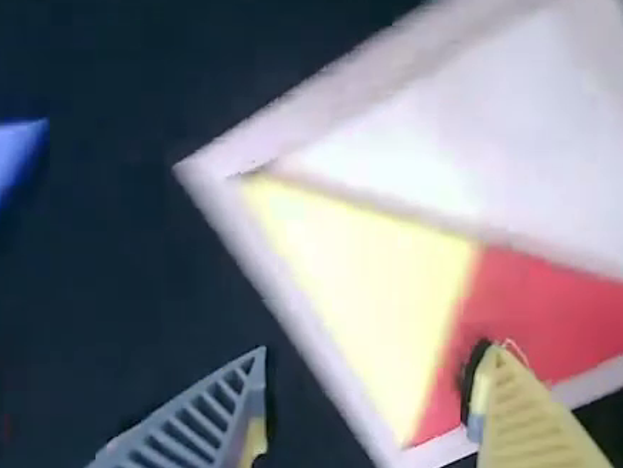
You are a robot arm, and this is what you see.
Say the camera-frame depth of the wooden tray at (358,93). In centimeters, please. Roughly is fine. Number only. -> 19
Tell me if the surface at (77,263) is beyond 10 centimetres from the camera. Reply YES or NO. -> YES
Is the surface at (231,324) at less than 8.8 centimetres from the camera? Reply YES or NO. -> NO
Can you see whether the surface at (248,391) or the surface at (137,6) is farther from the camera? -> surface at (137,6)
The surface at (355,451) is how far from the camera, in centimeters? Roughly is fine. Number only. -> 21
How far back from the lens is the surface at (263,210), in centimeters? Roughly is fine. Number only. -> 20
